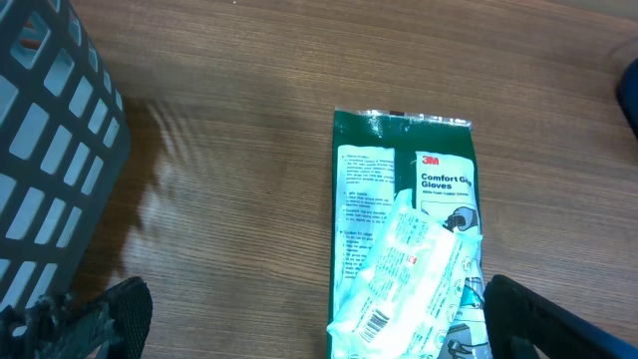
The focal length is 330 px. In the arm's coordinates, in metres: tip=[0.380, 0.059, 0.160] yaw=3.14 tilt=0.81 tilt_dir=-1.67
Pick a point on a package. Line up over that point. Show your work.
Package: pixel (395, 315)
Where the gripper would land: (296, 297)
Error right in the image ~ 0.067 m
Error up in the image ~ -0.012 m
Image right, in the arm's axes = (cos(yaw), sin(yaw)) = (cos(3.14), sin(3.14)) = (-1.000, 0.002)
Image up, in the arm's axes = (-sin(yaw), cos(yaw)) = (-0.002, -1.000)
Move = error right * image right + error up * image up = 0.067 * (-1.000, 0.002) + (-0.012) * (-0.002, -1.000) = (-0.067, 0.012) m
Target = tip + move = (0.380, 0.059) + (-0.067, 0.012) = (0.313, 0.071) m
Length of the move = sqrt((-0.067)**2 + 0.012**2) = 0.068 m
Lined up before the move (within 0.02 m)? 0.068 >= 0.02, so no
